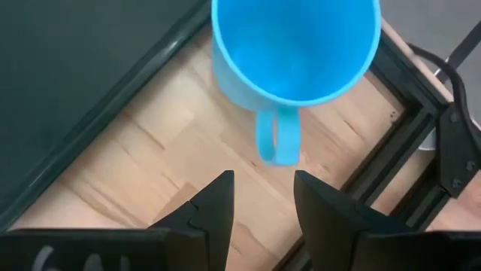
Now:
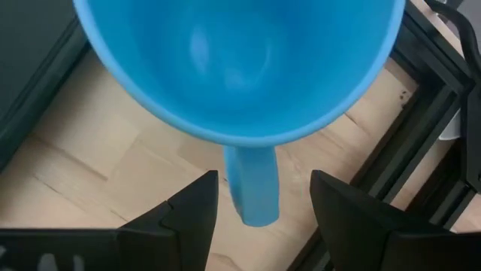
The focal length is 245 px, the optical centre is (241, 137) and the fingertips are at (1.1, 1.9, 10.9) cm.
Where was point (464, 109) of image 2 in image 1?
[438, 127]
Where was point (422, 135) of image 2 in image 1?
[406, 144]
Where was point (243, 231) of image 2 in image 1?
[261, 203]
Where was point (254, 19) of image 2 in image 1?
[287, 46]
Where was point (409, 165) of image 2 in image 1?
[395, 165]
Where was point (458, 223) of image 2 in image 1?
[435, 223]
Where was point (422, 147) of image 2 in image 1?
[405, 153]
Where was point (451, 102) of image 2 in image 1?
[428, 121]
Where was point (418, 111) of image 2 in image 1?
[403, 127]
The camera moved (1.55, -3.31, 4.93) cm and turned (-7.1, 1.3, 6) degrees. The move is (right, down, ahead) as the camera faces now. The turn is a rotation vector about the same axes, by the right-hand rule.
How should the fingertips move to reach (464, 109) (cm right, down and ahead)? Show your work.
Same point in image 1: (438, 127)
Lens distortion: small
With the camera's turn undone = (438, 127) rotated by (7.1, -1.3, -6) degrees = (429, 76)
Shift in x = 429 - 464 = -35 px
Pixels from centre = 429 - 241 = 188 px
Depth = (focal length * move right - pixels from centre * move ahead) / shift = (245 * 1.55 - 188 * 4.93) / (-35) = (379.75 - 926.84) / (-35) = -547.09 / (-35) = 15.6 cm
Right of the camera ~ 14.4 cm
Down from the camera ~ -1.8 cm
From the fingertips = (right, down, depth) - fingertips = (14.4, -1.8, 15.6) - (1.1, 1.9, 10.9) = (13.3, -3.7, 4.7) cm
Between the fingers? no
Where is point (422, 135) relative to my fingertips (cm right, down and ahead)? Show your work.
Same point in image 1: (406, 144)
Lens distortion: small
With the camera's turn undone = (406, 144) rotated by (7.1, -1.3, -6) degrees = (398, 97)
Shift in y = 97 - 135 = -38 px
Pixels from centre = 97 - 137 = -40 px
Depth = (focal length * move down - pixels from centre * move ahead) / shift = (245 * (-3.31) - (-40) * 4.93) / (-38) = (-810.95 - (-197.2)) / (-38) = -613.75 / (-38) = 16.2 cm
Right of the camera = (x - centre x) * depth / focal length = (422 - 241) * 16.2 / 245 = 12.0 cm
Down from the camera = (y - centre y) * depth / focal length = (135 - 137) * 16.2 / 245 = -0.1 cm
From the fingertips = (right, down, depth) - fingertips = (12.0, -0.1, 16.2) - (1.1, 1.9, 10.9) = (10.9, -2.0, 5.3) cm
Between the fingers? no
